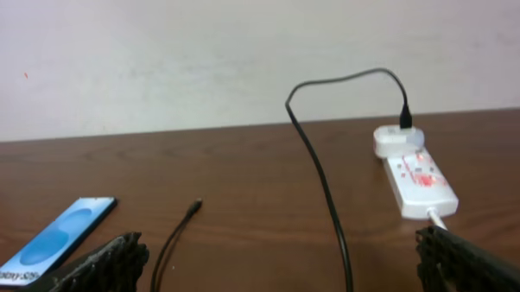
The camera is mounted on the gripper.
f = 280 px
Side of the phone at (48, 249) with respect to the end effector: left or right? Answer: Left
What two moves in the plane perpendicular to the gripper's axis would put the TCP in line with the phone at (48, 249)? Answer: 29.5 centimetres left, 19.3 centimetres down
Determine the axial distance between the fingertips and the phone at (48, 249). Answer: 20.4 centimetres
